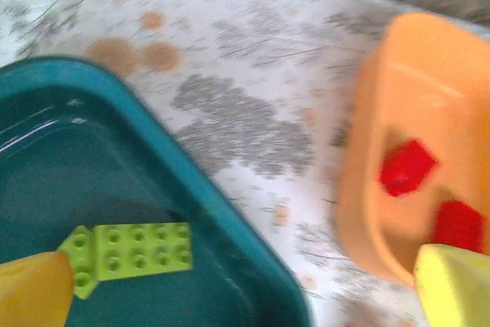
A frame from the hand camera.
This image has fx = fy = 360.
<question>What is the remaining forward travel for the fingers to reach the dark teal tub at column 215, row 219? Round it.</question>
<answer>approximately 4 inches</answer>
<question>Does the end effector need a leftward or rightward shift to align with the flat lime green brick at column 137, row 249?</question>
<answer>left</answer>
<question>is the gripper right of the orange tub at column 369, row 182
Yes or no?</question>
<answer>no</answer>
<question>How far should I advance the hand so its fingertips are level with the flat lime green brick at column 137, row 249? Round it.</question>
<answer>approximately 4 inches</answer>
